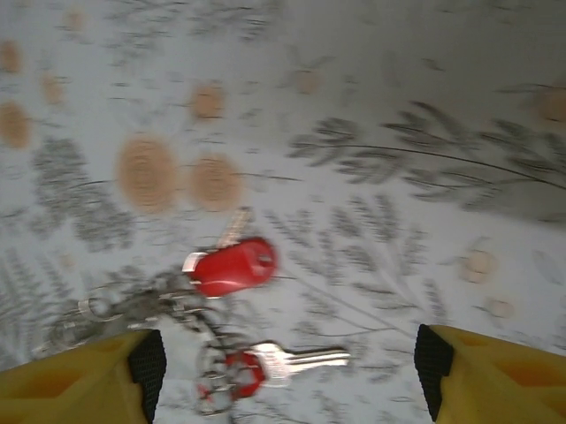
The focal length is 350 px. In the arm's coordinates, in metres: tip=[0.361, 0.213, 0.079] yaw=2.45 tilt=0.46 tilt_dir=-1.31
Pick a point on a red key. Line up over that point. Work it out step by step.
Red key: at (239, 267)
Where the gripper would land: (342, 266)
Gap right in the picture ≈ -0.049 m
Gap up in the picture ≈ -0.005 m
Picture right, in the arm's axes = (cos(yaw), sin(yaw)) = (cos(2.45), sin(2.45)) = (-0.770, 0.638)
Picture up, in the arm's axes = (-sin(yaw), cos(yaw)) = (-0.638, -0.770)
Move = gap right · picture right + gap up · picture up = -0.049 · (-0.770, 0.638) + (-0.005) · (-0.638, -0.770) = (0.041, -0.027) m
Target = tip + move = (0.361, 0.213) + (0.041, -0.027) = (0.402, 0.186) m
Distance to move = √(0.041² + (-0.027)²) = 0.049 m
Lined up already (within 0.02 m)? 0.049 ≥ 0.02, so no
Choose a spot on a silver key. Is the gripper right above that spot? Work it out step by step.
Silver key: at (279, 364)
Where the gripper would land: (342, 266)
Gap right in the picture ≈ -0.032 m
Gap up in the picture ≈ -0.057 m
Picture right, in the arm's axes = (cos(yaw), sin(yaw)) = (cos(2.45), sin(2.45)) = (-0.770, 0.638)
Picture up, in the arm's axes = (-sin(yaw), cos(yaw)) = (-0.638, -0.770)
Move = gap right · picture right + gap up · picture up = -0.032 · (-0.770, 0.638) + (-0.057) · (-0.638, -0.770) = (0.061, 0.023) m
Target = tip + move = (0.361, 0.213) + (0.061, 0.023) = (0.422, 0.236) m
Distance to move = √(0.061² + 0.023²) = 0.065 m
Lined up (within 0.02 m)? 0.065 ≥ 0.02, so no
